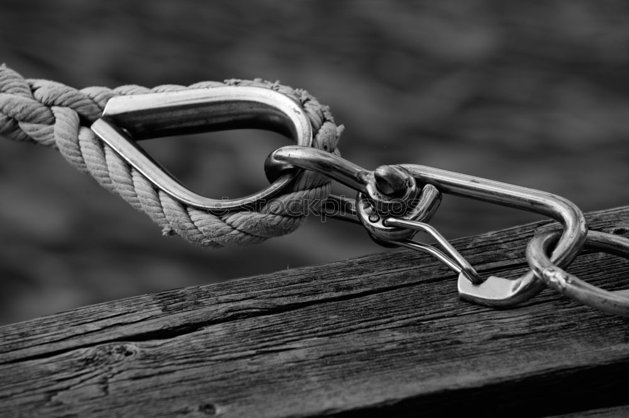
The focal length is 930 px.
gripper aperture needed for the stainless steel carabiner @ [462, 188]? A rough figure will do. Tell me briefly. Around 41 mm across.
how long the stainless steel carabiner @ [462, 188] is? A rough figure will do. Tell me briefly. Maybe 108 mm.
